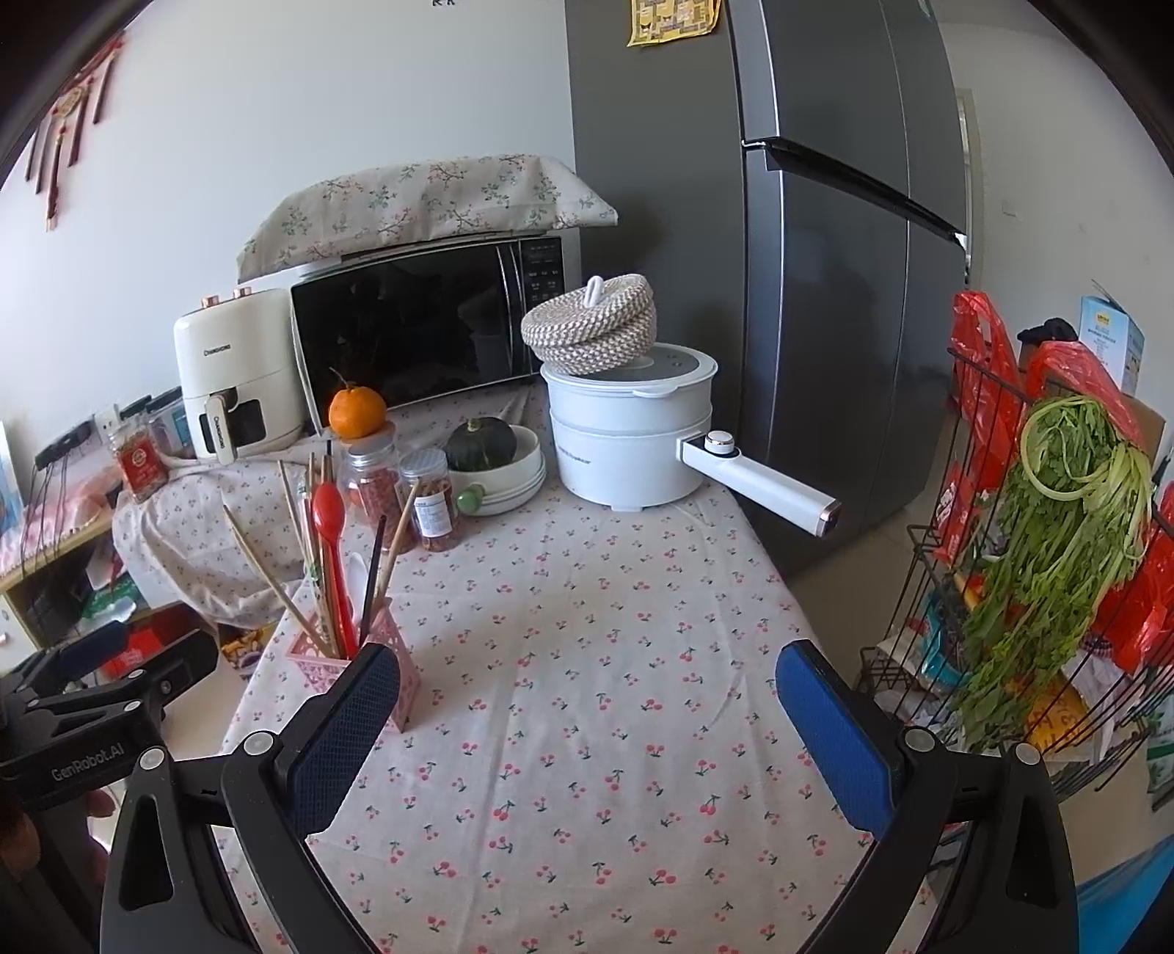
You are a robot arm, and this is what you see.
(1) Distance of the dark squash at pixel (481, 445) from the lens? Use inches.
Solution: 24.8 inches.
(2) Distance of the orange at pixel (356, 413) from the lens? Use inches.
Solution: 22.3 inches.
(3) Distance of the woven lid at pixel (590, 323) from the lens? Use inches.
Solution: 19.8 inches.
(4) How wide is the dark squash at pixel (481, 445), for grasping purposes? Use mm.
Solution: 108 millimetres.
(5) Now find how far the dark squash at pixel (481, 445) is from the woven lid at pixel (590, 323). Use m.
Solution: 0.238 metres.
